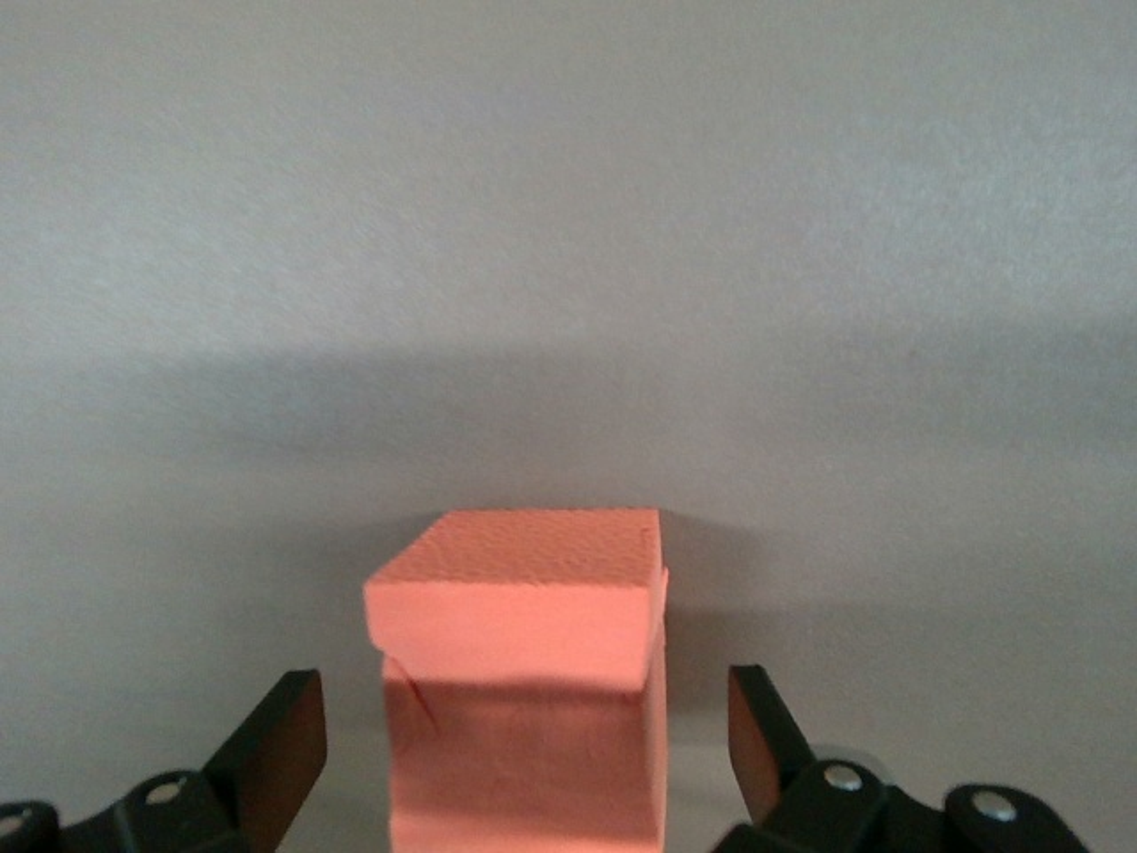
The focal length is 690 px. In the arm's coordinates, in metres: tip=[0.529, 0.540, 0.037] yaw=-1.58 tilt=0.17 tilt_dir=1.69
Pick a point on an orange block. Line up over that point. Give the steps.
Orange block: at (519, 702)
Where the gripper would land: (527, 679)
Offset right in the image ≈ 0.005 m
Offset up in the image ≈ 0.011 m (measured parallel to the ground, though from here the point appears below the landing spot)
Image right, in the arm's axes = (cos(yaw), sin(yaw)) = (cos(-1.58), sin(-1.58)) = (-0.009, -1.000)
Image up, in the arm's axes = (-sin(yaw), cos(yaw)) = (1.000, -0.009)
Move = offset right × image right + offset up × image up = 0.005 × (-0.009, -1.000) + 0.011 × (1.000, -0.009) = (0.011, -0.005) m
Target = tip + move = (0.529, 0.540) + (0.011, -0.005) = (0.540, 0.535) m
Distance to move = √(0.011² + (-0.005)²) = 0.012 m
Lined up already (within 0.02 m)? 0.012 < 0.02, so yes
